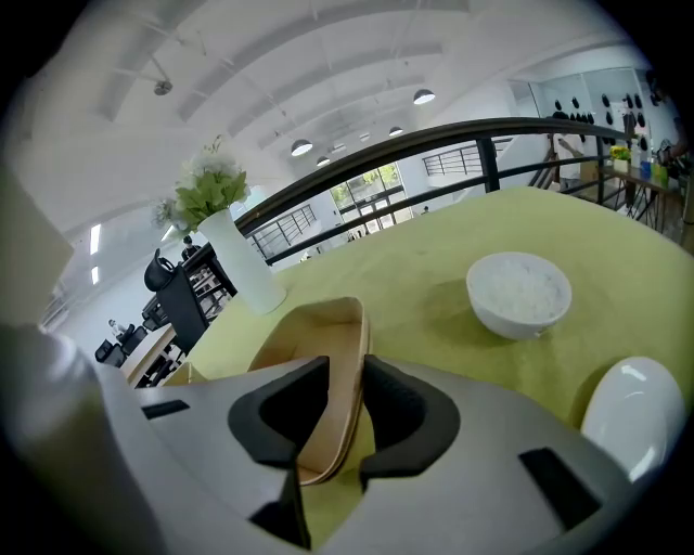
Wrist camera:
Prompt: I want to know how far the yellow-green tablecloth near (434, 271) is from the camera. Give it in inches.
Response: 9.3 in

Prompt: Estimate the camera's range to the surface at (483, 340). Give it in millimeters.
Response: 122 mm

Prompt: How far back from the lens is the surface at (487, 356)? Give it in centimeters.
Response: 11.0 cm

